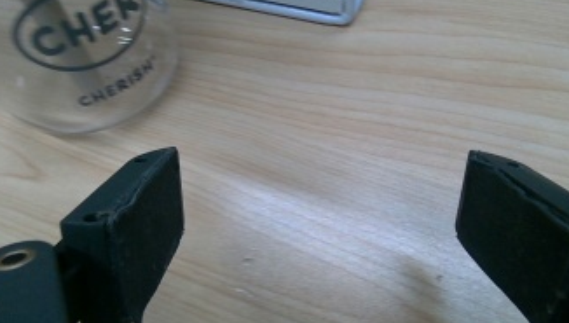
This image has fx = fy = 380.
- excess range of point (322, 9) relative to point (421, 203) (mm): 47
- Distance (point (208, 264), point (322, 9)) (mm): 124
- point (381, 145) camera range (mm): 141
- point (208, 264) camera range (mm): 120
